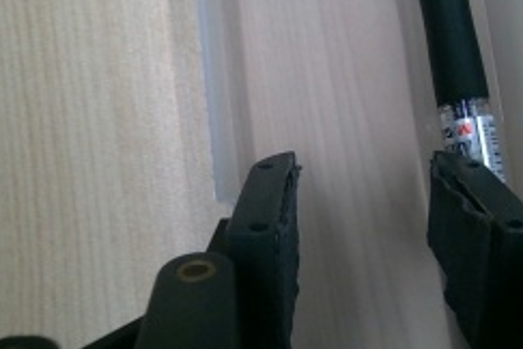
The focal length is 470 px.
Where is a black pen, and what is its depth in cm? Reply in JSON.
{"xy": [457, 63], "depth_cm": 9.5}
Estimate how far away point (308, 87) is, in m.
0.115
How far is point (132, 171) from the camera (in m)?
0.112
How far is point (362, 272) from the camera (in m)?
0.112
